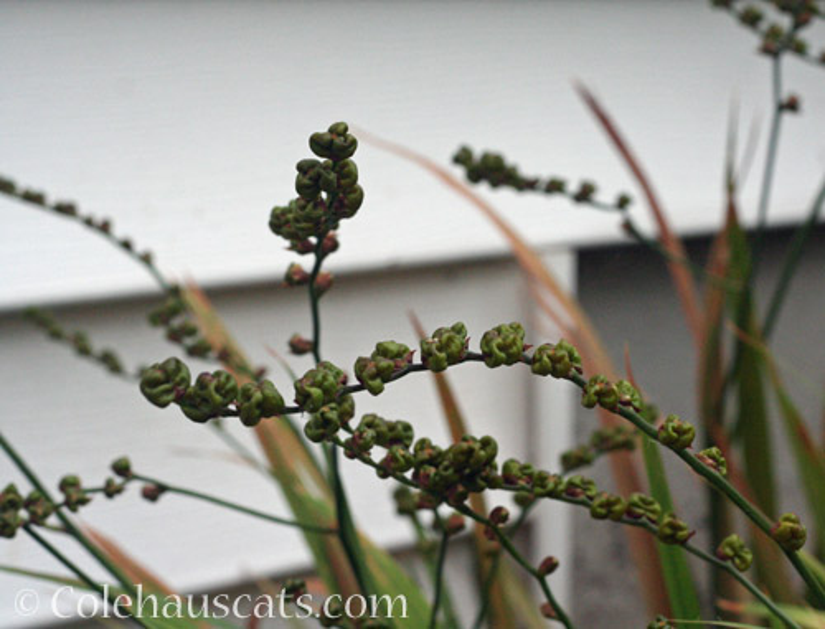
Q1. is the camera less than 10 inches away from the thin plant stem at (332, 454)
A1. No.

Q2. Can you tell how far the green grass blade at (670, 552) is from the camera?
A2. 14.6 inches.

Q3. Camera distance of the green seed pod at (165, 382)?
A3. 10.0 inches.

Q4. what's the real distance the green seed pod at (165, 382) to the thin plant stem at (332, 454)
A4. 3.0 inches.

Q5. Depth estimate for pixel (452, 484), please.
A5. 11.0 inches.

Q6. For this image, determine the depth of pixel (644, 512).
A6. 11.4 inches.

